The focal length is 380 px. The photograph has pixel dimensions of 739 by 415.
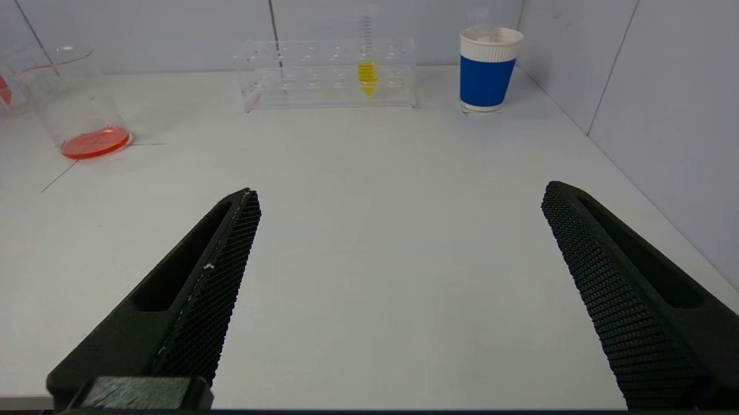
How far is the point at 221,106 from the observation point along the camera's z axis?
53.6cm

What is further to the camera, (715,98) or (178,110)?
(178,110)

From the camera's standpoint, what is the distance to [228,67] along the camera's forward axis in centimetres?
65.9

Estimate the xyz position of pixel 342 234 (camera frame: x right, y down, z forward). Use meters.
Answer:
(-0.025, 0.019, 0.318)

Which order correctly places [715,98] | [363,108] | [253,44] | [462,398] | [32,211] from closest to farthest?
[462,398] → [715,98] → [32,211] → [363,108] → [253,44]

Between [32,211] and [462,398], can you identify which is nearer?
[462,398]

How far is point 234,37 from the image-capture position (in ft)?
2.05

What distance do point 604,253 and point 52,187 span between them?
48.9 cm

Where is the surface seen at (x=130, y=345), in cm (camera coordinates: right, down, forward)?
(-4.4, 2.4, 6.8)

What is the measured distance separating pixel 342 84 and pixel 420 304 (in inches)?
14.12

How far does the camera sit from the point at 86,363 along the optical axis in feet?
0.21

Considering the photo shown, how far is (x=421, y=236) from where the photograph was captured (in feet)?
1.03

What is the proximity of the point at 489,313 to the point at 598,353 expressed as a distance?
0.07m

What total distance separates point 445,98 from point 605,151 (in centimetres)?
22.2

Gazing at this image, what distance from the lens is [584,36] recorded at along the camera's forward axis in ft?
1.45

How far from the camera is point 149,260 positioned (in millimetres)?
299

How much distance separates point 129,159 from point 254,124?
5.85 inches

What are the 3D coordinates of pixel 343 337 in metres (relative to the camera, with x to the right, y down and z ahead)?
(-0.019, 0.081, 0.242)

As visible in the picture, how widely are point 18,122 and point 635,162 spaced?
2.489 ft

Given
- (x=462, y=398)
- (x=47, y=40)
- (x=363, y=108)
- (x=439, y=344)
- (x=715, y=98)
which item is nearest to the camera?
(x=462, y=398)

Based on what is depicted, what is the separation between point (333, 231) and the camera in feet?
1.05

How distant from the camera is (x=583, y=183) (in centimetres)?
37.1

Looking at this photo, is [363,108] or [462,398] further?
[363,108]
